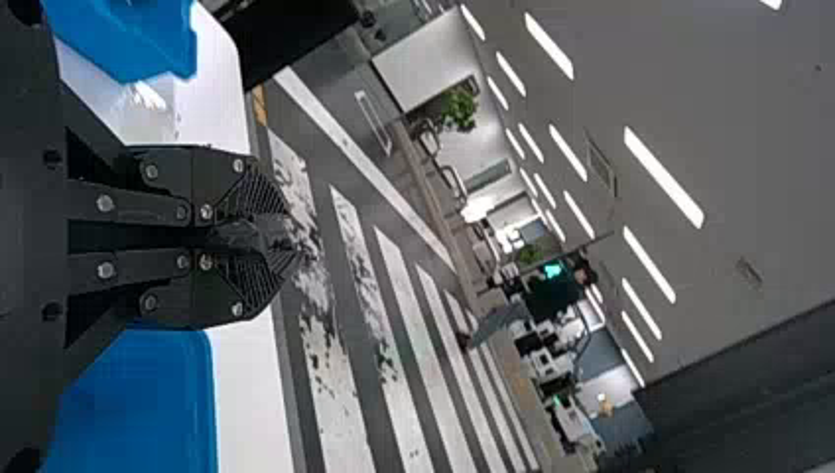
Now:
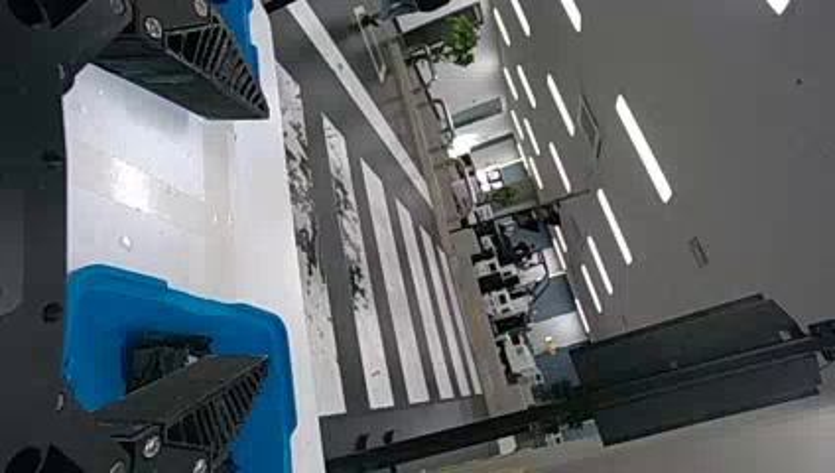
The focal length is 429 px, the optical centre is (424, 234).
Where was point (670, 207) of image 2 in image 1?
[706, 231]
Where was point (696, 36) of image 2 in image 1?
[692, 53]
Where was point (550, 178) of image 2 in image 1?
[571, 227]
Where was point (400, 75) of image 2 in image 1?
[407, 150]
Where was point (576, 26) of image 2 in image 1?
[569, 75]
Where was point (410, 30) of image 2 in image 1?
[411, 109]
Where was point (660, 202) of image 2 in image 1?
[693, 227]
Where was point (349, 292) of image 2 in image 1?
[375, 363]
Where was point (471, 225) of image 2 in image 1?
[498, 285]
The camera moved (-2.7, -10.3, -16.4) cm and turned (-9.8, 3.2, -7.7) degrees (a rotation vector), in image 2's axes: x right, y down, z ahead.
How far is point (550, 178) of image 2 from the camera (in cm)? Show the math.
In image 1: (571, 227)
Lens distortion: small
With the camera's turn undone = (571, 227) rotated by (9.8, -3.2, 7.7) degrees = (551, 172)
Shift in y = 172 - 178 = -6 px, too small to triangulate
Depth by eye ≈ 739.7 cm
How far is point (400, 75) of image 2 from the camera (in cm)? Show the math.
In image 1: (407, 150)
Lens distortion: small
With the camera's turn undone = (407, 150) rotated by (9.8, -3.2, 7.7) degrees = (399, 67)
Shift in y = 67 - 75 = -8 px, too small to triangulate
Depth by eye ≈ 726.8 cm
